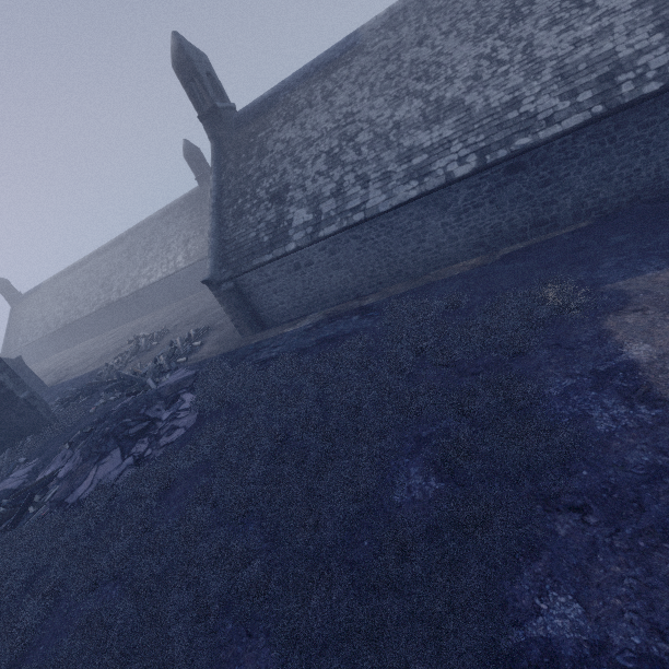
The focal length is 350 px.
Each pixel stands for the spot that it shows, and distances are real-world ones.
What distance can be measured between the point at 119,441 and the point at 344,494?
9.58 m

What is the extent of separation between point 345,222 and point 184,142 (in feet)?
101

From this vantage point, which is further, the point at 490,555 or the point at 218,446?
the point at 218,446

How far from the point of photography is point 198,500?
7736mm

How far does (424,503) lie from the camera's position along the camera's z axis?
5.57 meters

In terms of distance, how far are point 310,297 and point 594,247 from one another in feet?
32.5

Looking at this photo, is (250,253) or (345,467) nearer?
(345,467)

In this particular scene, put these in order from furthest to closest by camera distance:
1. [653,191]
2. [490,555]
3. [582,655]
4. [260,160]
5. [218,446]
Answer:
[260,160] > [653,191] > [218,446] > [490,555] > [582,655]

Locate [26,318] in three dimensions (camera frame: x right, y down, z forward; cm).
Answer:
(-4502, -230, 5075)

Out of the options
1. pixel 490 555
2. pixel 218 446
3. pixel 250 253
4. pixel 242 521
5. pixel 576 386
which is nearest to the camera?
pixel 490 555

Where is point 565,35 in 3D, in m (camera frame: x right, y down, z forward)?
(6.98, -9.03, 10.76)

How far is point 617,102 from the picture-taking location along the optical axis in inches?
380

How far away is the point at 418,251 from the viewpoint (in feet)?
43.0

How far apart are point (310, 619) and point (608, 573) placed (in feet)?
11.7

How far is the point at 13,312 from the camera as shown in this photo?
53538 mm

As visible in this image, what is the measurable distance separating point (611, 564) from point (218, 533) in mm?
6097

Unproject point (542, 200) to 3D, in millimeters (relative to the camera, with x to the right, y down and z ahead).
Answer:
(6660, -4280, 11317)

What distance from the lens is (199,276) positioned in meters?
35.8

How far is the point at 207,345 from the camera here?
18.6 metres

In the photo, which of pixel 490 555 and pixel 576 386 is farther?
pixel 576 386

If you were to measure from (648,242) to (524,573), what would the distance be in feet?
29.2

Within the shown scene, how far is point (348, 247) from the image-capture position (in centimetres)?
1367

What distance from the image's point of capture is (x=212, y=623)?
508 centimetres
